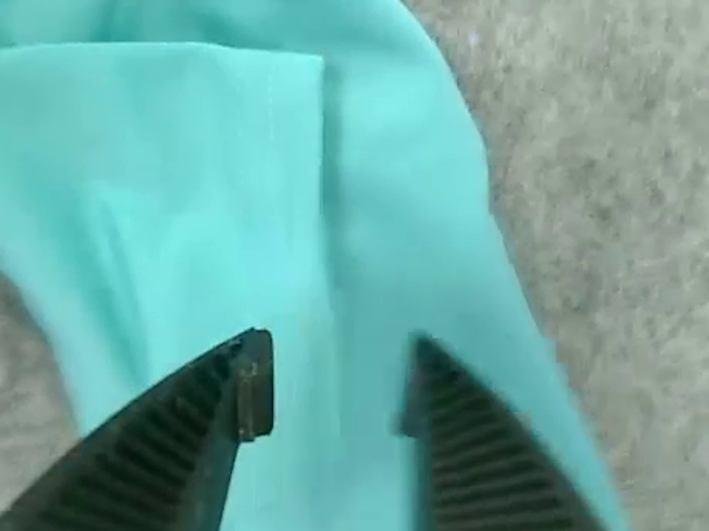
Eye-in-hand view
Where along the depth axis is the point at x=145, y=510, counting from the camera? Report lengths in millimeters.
87

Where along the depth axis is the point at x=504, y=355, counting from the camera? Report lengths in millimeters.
181

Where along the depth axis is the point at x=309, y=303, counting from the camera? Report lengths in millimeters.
166

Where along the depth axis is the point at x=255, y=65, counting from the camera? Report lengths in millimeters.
148

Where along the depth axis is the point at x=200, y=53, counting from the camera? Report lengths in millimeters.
144

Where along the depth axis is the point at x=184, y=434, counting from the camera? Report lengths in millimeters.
102

